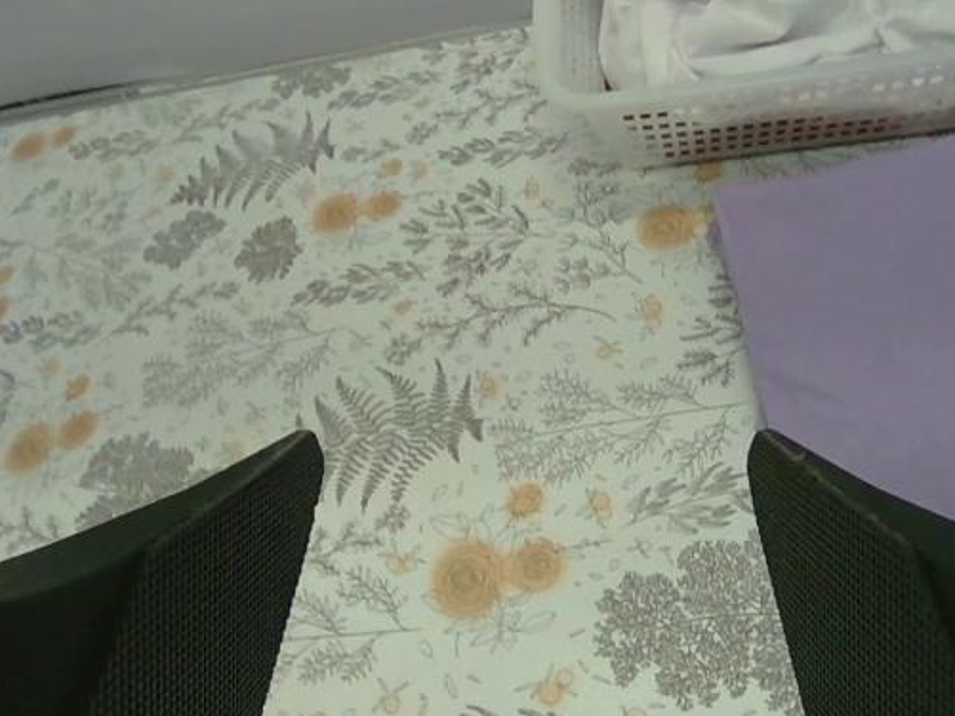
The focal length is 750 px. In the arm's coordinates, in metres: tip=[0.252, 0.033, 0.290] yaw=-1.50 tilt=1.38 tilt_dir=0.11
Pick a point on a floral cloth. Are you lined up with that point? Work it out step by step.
Floral cloth: pixel (368, 252)
Going straight down, the gripper lands at: (667, 643)
Offset right in the image ≈ -0.200 m
Offset up in the image ≈ 0.284 m
Image right, in the arm's axes = (cos(yaw), sin(yaw)) = (cos(-1.50), sin(-1.50)) = (0.071, -0.997)
Image up, in the arm's axes = (-sin(yaw), cos(yaw)) = (0.997, 0.071)
Move = offset right × image right + offset up × image up = -0.200 × (0.071, -0.997) + 0.284 × (0.997, 0.071) = (0.269, 0.220) m
Target = tip + move = (0.252, 0.033) + (0.269, 0.220) = (0.521, 0.253) m
Length of the move = √(0.269² + 0.220²) = 0.348 m
Lined up (within 0.02 m)? 0.348 ≥ 0.02, so no
